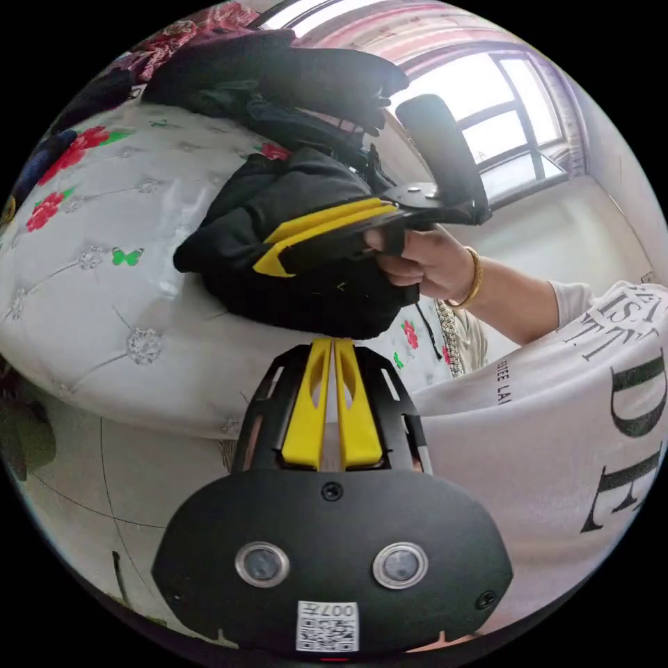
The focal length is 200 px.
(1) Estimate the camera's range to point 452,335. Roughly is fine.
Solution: Depth: 0.92 m.
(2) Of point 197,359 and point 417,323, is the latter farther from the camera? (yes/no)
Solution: Yes.
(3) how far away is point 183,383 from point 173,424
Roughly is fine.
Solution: Around 0.05 m.
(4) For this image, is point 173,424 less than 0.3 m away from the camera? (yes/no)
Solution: Yes.
